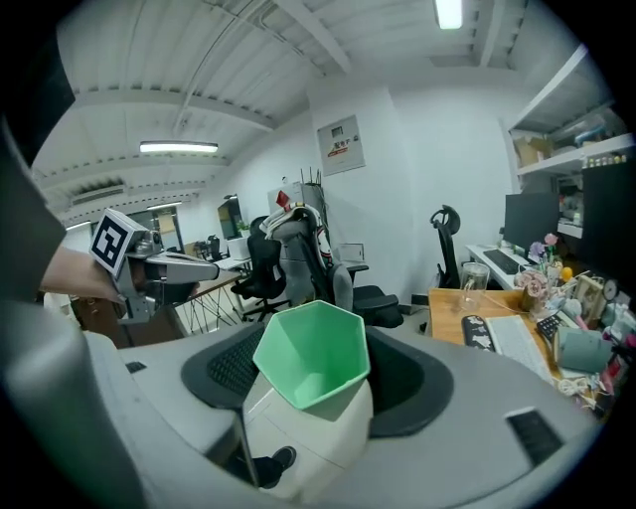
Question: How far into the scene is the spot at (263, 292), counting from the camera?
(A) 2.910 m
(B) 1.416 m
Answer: (B)

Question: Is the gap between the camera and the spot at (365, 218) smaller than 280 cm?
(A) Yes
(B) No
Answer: (A)

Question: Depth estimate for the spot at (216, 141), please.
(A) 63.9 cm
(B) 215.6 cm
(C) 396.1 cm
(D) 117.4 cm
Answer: (B)

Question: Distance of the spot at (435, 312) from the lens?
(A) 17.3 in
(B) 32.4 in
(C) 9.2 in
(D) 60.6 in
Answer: (A)

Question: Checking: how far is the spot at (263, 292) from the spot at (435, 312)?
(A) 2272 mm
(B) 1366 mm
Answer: (B)

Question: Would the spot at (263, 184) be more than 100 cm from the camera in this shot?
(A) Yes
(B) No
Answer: (A)

